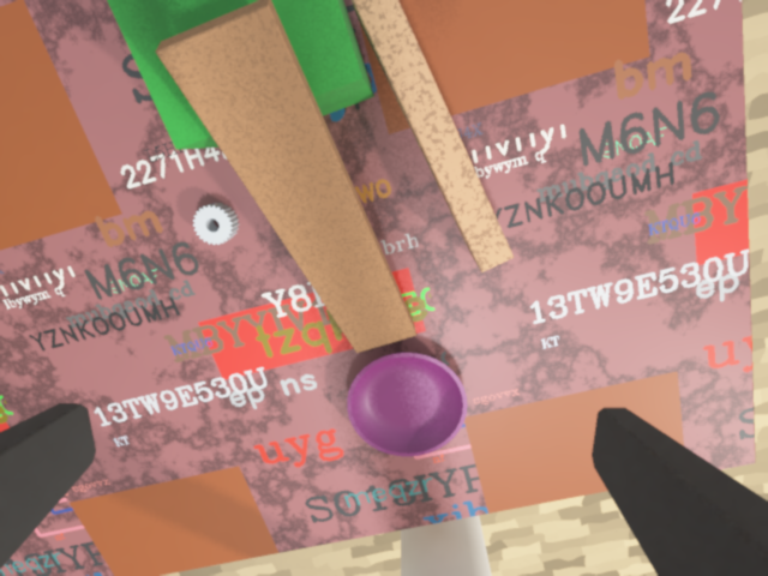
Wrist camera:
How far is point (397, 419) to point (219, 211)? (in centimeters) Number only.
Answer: 19.6
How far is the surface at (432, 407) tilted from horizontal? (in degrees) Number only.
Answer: 1
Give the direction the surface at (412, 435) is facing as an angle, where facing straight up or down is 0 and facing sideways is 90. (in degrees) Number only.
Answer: 34
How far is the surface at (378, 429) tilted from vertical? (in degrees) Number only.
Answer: 53
